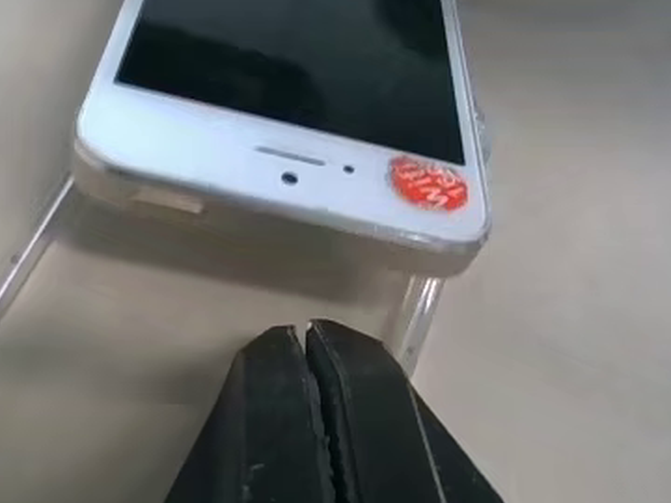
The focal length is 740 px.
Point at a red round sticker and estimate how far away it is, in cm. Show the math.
Location: (431, 185)
Edges: (392, 175), (467, 197)
Apparent size = sqrt((467 - 392)^2 + (197 - 175)^2) = 78 px
Physical size ≈ 1.0 cm
Depth = focal length * physical size / apparent size = 740 * 1.0 / 78 = 9.5 cm
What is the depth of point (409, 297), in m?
0.112
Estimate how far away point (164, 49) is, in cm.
10.2
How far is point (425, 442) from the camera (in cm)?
7.0
